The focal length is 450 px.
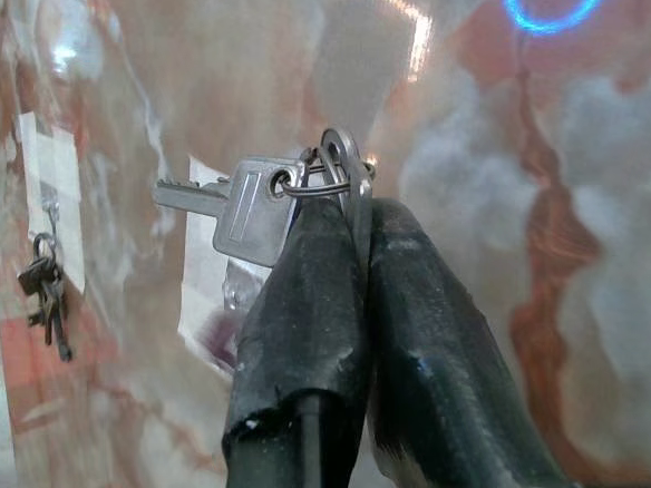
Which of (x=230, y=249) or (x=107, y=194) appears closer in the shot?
(x=230, y=249)

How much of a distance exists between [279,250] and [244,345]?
0.149 feet

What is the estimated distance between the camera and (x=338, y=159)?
117 millimetres

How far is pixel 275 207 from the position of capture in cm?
11.0

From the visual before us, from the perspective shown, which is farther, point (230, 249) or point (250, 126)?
point (250, 126)

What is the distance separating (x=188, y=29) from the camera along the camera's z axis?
0.184 metres

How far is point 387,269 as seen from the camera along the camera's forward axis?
7.4 cm

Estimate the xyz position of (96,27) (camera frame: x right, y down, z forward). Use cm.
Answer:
(-12.6, -11.9, 24.5)

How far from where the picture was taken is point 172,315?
0.223 m

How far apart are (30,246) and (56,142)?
12.2cm

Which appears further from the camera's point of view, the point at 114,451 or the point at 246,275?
the point at 114,451

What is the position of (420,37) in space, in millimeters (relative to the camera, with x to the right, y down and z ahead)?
(25, -55, 116)

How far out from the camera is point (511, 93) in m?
0.100

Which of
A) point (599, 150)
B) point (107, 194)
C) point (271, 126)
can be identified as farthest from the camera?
point (107, 194)

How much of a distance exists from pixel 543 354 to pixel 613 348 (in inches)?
0.61

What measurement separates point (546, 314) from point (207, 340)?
0.144 metres

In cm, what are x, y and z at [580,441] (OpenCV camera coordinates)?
(5.8, 4.5, 10.1)

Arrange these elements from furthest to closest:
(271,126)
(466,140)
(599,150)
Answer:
(271,126), (466,140), (599,150)

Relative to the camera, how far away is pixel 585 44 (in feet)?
0.290

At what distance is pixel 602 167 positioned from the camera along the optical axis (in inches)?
3.52

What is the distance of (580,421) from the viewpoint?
0.100m

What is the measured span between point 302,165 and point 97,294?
0.753ft

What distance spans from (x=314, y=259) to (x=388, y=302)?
13mm
